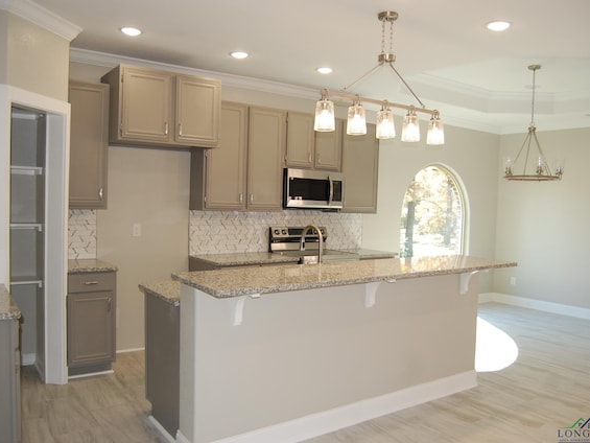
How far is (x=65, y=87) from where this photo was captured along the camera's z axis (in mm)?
3679

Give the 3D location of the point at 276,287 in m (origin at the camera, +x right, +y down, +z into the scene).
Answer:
(-0.09, 0.32, 2.49)

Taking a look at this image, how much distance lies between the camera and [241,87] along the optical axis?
513cm

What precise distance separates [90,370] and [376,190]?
3489 millimetres

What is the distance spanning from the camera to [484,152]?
7.61 metres

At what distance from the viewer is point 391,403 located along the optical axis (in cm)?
349

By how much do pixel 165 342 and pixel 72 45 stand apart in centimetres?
263

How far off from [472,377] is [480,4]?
2705 mm

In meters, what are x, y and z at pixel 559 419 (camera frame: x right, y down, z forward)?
(1.79, 1.34, 3.50)

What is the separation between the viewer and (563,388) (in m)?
4.12

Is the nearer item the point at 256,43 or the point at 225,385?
the point at 225,385

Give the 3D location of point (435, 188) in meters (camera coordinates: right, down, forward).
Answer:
(1.96, -0.46, 7.19)

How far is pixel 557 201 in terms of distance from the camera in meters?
7.12

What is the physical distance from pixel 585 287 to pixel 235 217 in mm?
4860

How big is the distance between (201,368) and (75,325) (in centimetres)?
166

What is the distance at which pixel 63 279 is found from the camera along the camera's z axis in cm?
371

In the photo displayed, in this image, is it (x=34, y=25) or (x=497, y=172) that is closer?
(x=34, y=25)

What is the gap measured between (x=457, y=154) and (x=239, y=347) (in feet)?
17.6

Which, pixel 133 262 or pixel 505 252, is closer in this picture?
pixel 133 262

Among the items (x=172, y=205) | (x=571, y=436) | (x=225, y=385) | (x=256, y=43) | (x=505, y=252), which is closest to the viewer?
(x=225, y=385)

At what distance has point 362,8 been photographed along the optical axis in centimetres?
320

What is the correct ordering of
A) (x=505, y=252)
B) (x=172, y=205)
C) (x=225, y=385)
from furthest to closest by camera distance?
(x=505, y=252), (x=172, y=205), (x=225, y=385)

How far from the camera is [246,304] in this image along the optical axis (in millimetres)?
2815
